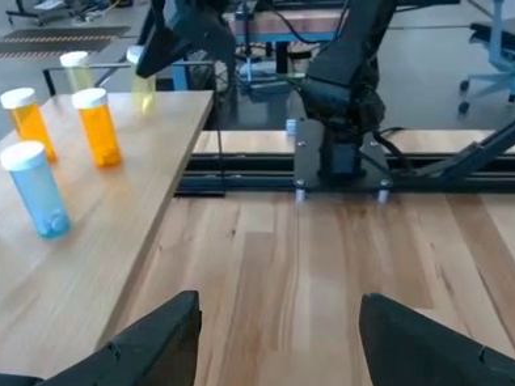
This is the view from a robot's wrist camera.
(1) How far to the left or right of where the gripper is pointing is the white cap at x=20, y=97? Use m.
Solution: About 0.196 m left.
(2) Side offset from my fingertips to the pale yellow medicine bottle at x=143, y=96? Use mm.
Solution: That's 132 mm left.
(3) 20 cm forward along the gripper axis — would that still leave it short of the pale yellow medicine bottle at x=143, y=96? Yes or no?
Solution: Yes
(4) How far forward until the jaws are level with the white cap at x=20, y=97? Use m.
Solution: Estimated 0.262 m.
